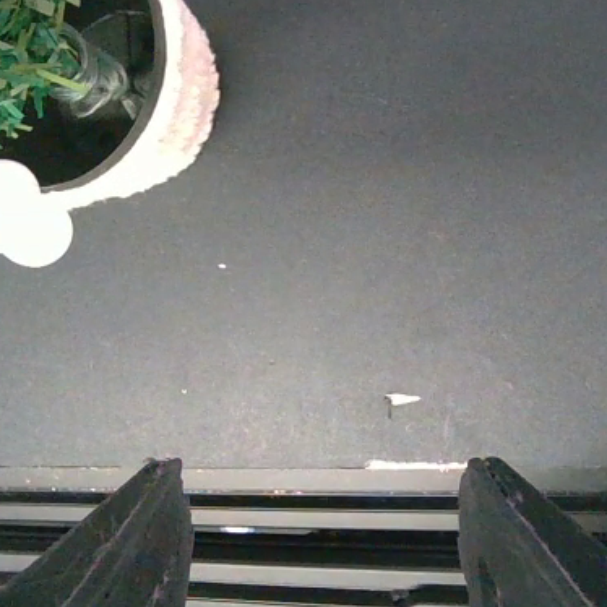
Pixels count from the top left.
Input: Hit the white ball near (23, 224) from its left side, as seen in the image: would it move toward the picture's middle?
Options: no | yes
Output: yes
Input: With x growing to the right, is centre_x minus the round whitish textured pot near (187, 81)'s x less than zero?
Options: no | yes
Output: no
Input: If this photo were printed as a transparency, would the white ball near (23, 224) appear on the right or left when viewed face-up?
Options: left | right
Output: left
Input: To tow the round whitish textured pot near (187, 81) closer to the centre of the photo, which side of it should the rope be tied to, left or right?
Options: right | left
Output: right
